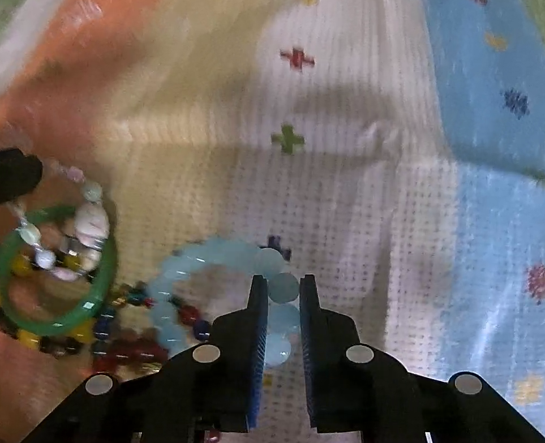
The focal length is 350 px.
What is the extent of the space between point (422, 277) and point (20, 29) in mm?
383

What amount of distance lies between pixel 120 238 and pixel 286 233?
0.084m

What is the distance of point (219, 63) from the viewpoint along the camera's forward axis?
0.190 meters

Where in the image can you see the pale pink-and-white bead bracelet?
[86,227]

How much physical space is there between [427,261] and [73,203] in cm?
18.6

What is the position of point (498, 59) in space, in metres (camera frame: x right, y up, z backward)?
(0.156, 0.111, -0.184)

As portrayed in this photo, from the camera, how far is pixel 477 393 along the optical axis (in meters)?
0.060

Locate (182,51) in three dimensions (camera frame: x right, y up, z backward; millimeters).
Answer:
(-58, 107, -197)

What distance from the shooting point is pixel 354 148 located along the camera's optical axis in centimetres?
16.4

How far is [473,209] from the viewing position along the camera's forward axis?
0.151 metres

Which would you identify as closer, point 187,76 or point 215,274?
point 215,274

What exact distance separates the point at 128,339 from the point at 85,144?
116 mm

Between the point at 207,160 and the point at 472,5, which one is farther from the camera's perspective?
the point at 472,5

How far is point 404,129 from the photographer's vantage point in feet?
0.522

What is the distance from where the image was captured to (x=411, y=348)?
0.138 m

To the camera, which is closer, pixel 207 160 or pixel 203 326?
pixel 203 326

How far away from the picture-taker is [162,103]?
7.22 inches

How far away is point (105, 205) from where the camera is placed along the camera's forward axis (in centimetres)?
17.2
